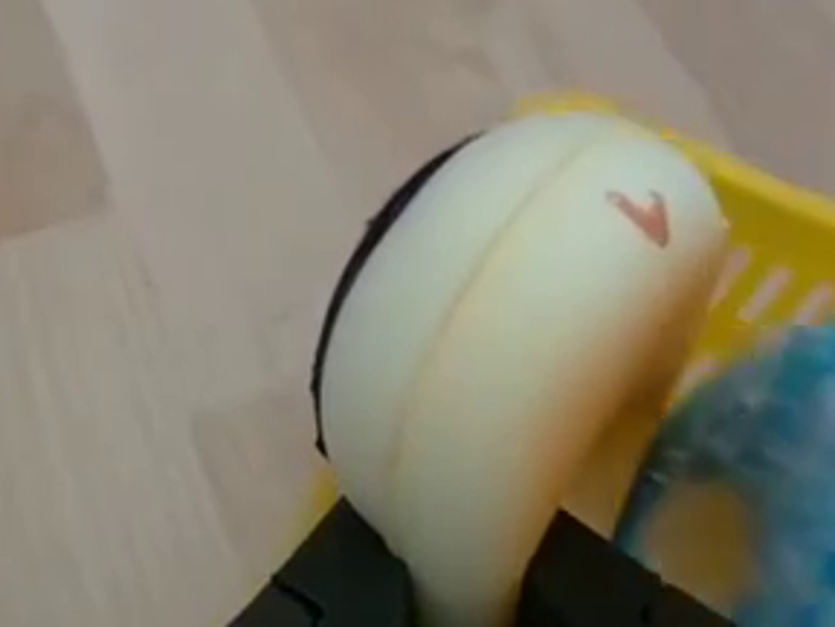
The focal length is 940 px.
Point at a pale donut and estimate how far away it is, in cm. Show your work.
Pixel: (520, 312)
Edges: (322, 353), (575, 470)
Size in pixels = sqrt((575 - 322)^2 + (470 - 353)^2) = 279 px
Actual size: about 2.5 cm
Depth = focal length * actual size / size in pixels = 940 * 2.5 / 279 = 8.4 cm
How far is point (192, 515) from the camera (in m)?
0.171
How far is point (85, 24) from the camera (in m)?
0.220
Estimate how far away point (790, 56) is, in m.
0.235
